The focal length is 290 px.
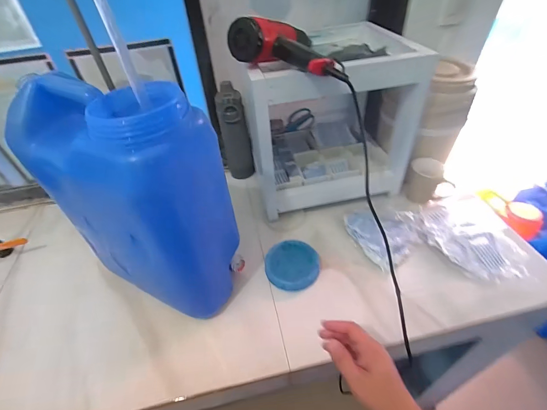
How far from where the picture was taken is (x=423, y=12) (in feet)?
2.384

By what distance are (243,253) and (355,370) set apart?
0.351m

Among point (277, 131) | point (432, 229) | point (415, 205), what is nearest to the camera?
point (432, 229)

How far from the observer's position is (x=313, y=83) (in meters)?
0.539

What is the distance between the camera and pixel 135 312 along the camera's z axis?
0.588 m

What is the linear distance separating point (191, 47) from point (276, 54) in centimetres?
27.9

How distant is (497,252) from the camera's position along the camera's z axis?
2.064 feet

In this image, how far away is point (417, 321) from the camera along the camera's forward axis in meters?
0.574

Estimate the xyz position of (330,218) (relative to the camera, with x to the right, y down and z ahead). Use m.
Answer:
(0.144, 0.034, 0.736)

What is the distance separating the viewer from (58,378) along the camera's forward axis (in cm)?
52.0

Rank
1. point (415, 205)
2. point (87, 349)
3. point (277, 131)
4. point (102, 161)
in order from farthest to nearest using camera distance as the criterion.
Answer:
point (277, 131) → point (415, 205) → point (87, 349) → point (102, 161)

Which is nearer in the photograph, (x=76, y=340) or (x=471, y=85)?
(x=76, y=340)

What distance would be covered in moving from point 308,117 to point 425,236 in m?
0.464

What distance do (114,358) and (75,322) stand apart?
0.425 feet

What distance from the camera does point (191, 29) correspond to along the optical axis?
658mm

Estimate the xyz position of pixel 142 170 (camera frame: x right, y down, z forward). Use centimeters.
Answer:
(-15.6, -4.0, 34.6)

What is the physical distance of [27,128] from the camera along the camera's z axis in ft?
1.354

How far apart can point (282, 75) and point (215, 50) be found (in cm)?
31.9

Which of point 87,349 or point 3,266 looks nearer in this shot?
point 87,349

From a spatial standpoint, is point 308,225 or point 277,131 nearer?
point 308,225

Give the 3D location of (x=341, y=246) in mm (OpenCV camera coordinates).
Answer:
(160, 97, 683)

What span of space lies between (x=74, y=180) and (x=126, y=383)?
367 mm

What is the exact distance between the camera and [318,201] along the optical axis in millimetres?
749
